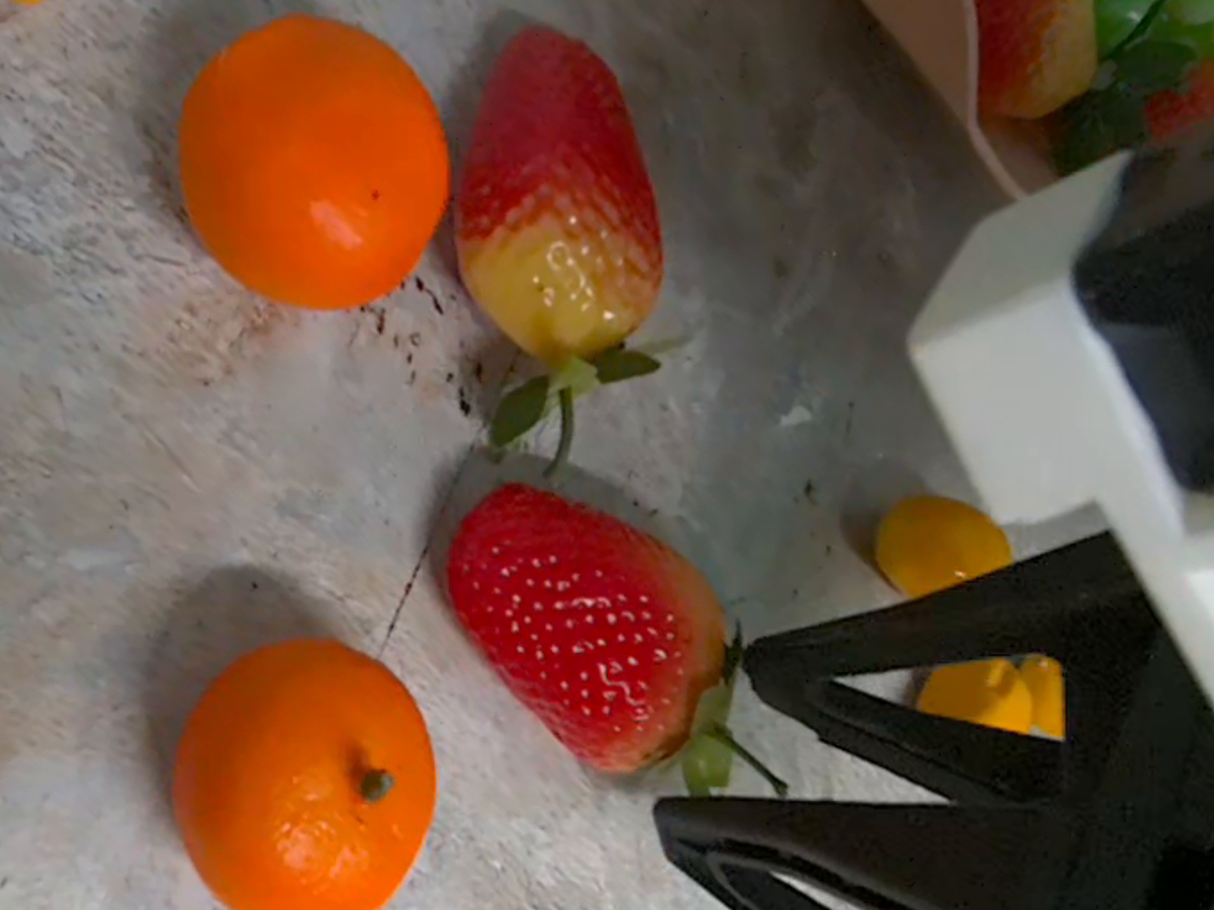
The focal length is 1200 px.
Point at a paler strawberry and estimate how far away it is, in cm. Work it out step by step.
Location: (553, 195)
Edges: (525, 31), (584, 393)
Apparent size = sqrt((584 - 525)^2 + (393 - 31)^2) = 367 px
Real size ≈ 6.3 cm
Depth = focal length * real size / apparent size = 1200 * 6.3 / 367 = 20.6 cm
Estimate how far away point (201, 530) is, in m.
0.198
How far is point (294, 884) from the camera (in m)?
0.178
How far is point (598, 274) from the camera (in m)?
0.207
